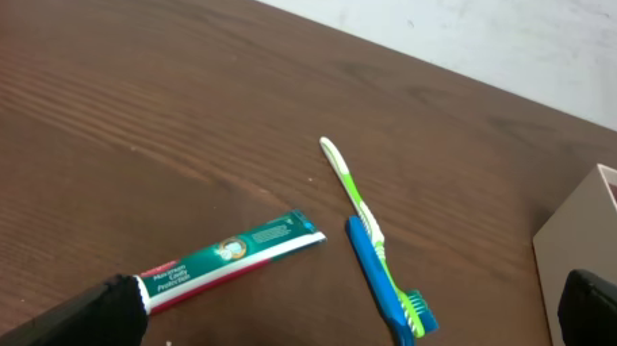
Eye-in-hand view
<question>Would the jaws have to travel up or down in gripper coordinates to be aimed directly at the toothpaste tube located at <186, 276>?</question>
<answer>down</answer>
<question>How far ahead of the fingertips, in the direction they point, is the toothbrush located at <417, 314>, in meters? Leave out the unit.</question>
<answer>0.127</answer>
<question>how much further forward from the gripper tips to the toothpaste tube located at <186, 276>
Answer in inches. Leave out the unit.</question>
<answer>4.3</answer>
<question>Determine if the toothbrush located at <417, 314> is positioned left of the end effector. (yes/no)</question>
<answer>no</answer>
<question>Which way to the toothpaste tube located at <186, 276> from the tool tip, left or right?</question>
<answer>left</answer>
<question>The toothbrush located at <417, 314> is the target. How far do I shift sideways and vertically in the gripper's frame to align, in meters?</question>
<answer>0.047 to the right, then 0.145 down</answer>
